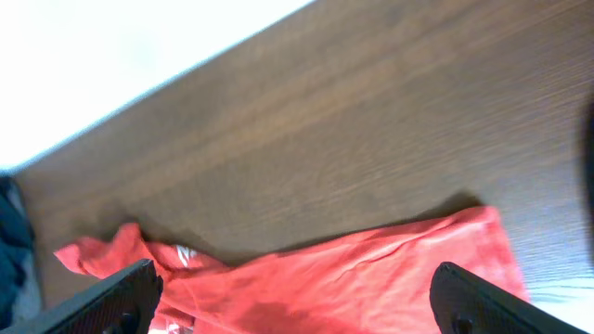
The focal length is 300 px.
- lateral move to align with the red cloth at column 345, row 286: right by 2.4 in
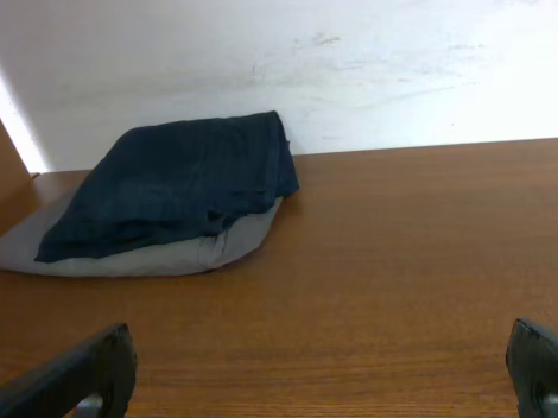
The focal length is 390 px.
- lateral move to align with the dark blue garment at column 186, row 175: left by 6.6 in
